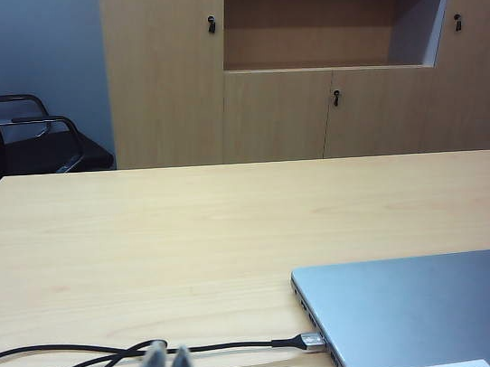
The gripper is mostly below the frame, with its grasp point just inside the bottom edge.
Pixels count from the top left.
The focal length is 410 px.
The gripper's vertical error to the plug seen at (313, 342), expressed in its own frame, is 17 centimeters down.
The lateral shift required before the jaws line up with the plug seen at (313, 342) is 9 centimeters right.
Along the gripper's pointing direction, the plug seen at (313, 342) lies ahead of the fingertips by 16 centimeters.
